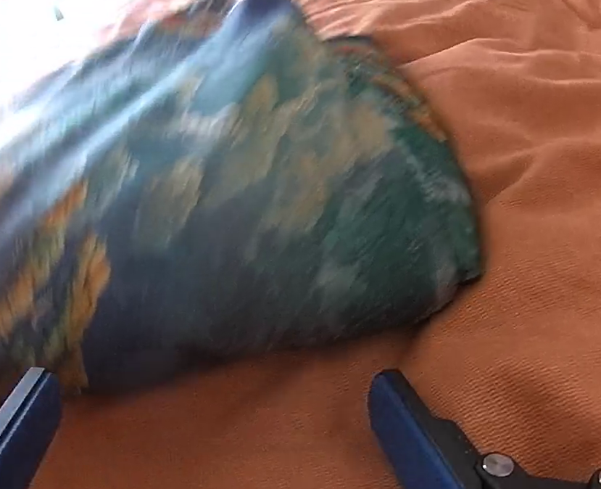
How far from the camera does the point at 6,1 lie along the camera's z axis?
2.17 m

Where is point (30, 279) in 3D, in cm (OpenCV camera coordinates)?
(-9.0, 1.2, 13.2)

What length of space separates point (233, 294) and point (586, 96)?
0.18m

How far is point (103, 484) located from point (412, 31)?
31.8cm

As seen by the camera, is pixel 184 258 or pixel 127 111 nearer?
pixel 184 258

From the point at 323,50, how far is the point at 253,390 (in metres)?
0.14

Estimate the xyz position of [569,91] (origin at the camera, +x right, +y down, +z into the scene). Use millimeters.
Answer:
(131, -70, 177)

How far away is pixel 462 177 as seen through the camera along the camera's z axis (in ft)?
0.54

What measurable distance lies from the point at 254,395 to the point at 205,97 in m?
0.11

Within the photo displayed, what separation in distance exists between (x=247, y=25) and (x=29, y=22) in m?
3.04

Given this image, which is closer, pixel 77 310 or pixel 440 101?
pixel 77 310

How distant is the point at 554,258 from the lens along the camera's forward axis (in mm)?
130

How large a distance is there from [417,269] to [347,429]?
0.05 metres

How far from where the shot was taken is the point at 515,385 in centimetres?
10.4

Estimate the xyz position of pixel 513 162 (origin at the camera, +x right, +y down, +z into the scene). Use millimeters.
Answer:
(88, -32, 167)

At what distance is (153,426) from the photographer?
0.13 meters

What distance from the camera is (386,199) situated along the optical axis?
13.8cm

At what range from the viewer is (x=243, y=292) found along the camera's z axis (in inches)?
5.09

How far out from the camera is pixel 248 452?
0.12 m

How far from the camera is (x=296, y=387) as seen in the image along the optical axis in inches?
5.09

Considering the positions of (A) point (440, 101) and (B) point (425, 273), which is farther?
(A) point (440, 101)
